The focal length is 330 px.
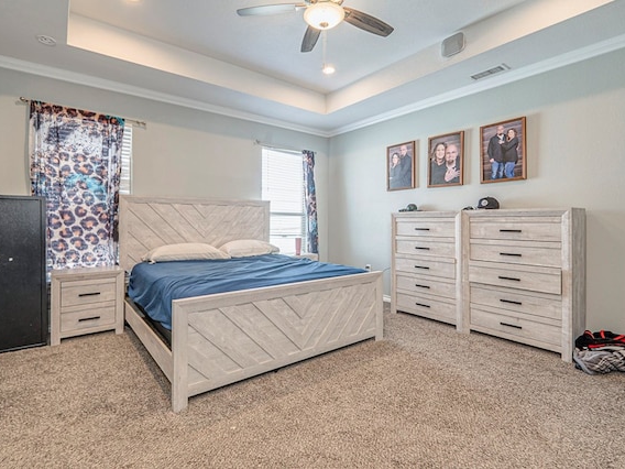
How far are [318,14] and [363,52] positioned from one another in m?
1.56

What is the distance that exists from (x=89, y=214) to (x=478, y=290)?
4.05 metres

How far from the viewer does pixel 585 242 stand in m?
2.96

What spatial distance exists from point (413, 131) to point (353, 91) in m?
0.93

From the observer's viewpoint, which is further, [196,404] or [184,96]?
[184,96]

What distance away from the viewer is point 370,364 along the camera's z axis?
2572 mm

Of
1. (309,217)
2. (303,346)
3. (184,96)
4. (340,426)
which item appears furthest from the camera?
(309,217)

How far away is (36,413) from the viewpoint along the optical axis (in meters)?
1.85

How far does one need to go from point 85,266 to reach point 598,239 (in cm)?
483

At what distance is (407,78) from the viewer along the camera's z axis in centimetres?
359

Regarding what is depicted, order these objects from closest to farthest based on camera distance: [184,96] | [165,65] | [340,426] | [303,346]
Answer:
[340,426] < [303,346] < [165,65] < [184,96]

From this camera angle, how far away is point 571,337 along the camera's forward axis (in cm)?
270

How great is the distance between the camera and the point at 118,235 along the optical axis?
11.6ft

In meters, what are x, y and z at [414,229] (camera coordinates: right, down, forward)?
(1.18, -0.06, 3.86)

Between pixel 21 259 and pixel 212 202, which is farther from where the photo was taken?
pixel 212 202

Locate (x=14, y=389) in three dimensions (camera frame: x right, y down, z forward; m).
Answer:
(-1.96, 1.02, 2.11)

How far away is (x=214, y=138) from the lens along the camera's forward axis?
4297mm

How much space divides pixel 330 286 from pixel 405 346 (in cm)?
95

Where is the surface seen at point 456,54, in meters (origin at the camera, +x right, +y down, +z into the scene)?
(1.34, -1.69, 3.14)

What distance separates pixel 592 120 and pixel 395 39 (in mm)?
1882

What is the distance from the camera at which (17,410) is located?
1876mm

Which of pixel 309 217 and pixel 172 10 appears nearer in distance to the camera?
pixel 172 10

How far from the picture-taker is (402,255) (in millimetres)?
3993
